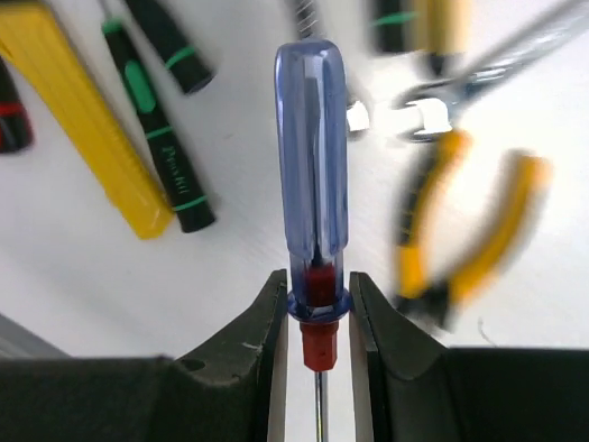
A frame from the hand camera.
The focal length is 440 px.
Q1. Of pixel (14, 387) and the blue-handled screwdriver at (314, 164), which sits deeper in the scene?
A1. The blue-handled screwdriver at (314, 164).

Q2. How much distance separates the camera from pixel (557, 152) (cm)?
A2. 20cm.

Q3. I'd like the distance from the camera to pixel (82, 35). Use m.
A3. 0.20m.

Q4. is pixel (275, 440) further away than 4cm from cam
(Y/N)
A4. Y.

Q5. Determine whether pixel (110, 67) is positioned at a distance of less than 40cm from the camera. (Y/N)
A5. Y.

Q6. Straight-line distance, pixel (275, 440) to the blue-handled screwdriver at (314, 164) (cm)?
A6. 7cm.

